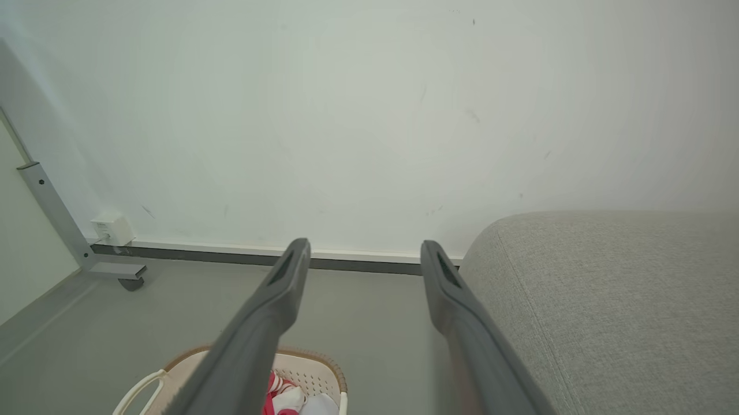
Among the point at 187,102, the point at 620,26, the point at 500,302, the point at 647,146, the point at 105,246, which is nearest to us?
the point at 500,302

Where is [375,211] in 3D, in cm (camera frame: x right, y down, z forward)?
(1.6, -4.6, 72.1)

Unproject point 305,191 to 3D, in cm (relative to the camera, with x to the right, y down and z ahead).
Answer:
(-16.2, -9.8, 72.1)

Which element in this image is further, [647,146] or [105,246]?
[105,246]

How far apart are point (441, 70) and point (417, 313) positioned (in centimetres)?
53.7

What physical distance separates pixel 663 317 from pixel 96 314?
111.9cm

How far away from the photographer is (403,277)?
0.80 metres

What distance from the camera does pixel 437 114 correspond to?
0.58 metres

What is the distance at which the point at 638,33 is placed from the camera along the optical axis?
452mm

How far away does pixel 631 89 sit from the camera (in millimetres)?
500

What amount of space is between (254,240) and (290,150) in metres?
0.31

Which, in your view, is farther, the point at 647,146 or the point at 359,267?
the point at 359,267

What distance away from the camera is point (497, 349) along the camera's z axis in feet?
0.22

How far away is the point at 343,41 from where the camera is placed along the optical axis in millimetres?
534

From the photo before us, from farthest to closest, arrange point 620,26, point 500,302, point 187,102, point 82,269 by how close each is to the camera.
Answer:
point 82,269, point 187,102, point 620,26, point 500,302

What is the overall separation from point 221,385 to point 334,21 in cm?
62.5

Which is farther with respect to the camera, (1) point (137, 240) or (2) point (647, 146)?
(1) point (137, 240)

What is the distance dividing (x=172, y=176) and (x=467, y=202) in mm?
777

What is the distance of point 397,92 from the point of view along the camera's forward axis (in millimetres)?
568

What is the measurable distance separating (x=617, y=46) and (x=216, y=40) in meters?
0.76

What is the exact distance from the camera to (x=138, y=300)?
0.77 meters

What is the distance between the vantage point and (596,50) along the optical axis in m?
0.48

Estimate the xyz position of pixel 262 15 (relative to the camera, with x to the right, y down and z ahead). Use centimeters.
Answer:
(-20.3, -41.1, 52.8)
